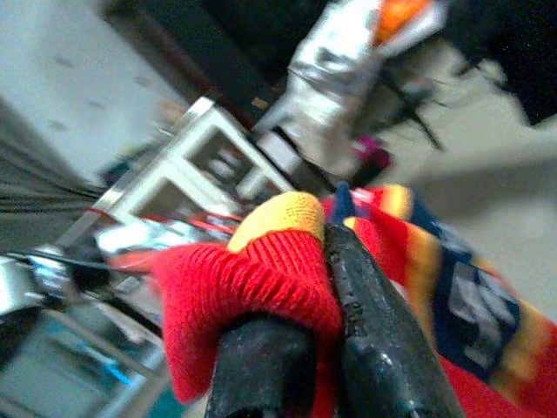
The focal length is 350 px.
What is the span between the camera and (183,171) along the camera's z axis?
3.415 feet

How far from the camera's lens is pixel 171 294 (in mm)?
66

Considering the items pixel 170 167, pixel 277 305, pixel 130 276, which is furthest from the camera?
pixel 170 167

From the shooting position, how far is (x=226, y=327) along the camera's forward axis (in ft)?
0.193

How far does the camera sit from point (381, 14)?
29.33 inches

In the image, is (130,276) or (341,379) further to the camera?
(130,276)

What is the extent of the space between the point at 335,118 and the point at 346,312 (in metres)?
0.849

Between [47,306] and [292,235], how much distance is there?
16.23 inches

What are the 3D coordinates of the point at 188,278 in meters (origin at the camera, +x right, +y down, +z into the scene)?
(-0.016, 0.013, 0.062)

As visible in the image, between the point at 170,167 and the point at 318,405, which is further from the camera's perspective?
the point at 170,167

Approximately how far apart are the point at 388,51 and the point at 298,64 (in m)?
0.243

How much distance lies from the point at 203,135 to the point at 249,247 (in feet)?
3.383

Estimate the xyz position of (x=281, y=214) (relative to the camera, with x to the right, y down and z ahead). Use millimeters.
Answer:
(1, 2, 76)

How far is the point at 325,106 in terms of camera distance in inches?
34.62

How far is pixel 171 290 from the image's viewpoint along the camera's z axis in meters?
0.066

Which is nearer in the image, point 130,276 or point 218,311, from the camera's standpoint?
point 218,311

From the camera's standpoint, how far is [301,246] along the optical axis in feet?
0.223

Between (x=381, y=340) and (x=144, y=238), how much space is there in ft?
1.216

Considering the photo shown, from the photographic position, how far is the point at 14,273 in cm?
36.6

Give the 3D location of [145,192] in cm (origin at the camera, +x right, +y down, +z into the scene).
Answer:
(-37.9, -4.2, 100.6)

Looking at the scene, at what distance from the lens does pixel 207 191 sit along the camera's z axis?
3.526 feet

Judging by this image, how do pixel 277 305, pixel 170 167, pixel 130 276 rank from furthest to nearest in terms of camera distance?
pixel 170 167 → pixel 130 276 → pixel 277 305
